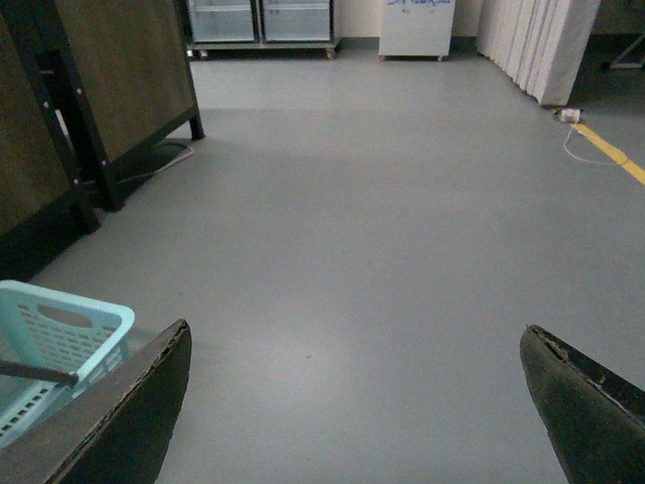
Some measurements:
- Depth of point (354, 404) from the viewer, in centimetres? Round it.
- 68 centimetres
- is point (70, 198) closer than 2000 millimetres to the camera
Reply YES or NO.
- YES
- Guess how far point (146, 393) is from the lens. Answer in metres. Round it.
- 0.08 metres
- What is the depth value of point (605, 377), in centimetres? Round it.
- 8 centimetres
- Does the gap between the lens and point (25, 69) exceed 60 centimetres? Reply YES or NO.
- YES
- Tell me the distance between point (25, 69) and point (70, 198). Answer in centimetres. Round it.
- 32 centimetres
